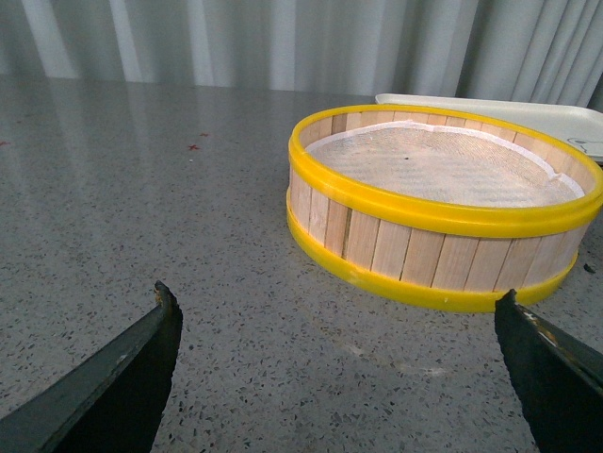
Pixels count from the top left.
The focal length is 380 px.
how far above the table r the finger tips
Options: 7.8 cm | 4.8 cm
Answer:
7.8 cm
